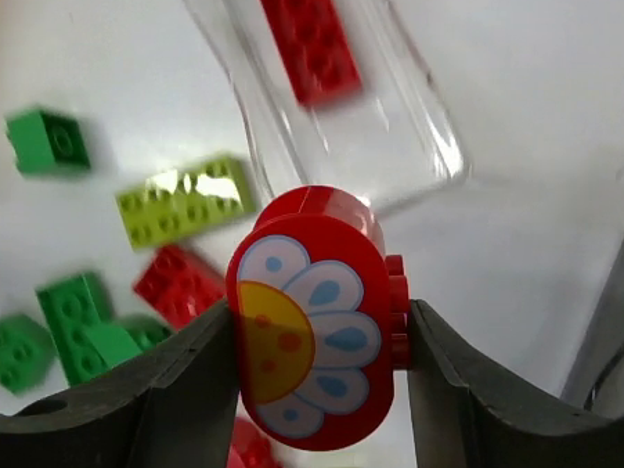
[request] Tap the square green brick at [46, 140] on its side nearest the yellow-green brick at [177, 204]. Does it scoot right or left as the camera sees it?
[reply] left
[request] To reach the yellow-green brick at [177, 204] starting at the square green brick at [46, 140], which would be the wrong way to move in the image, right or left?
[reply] left
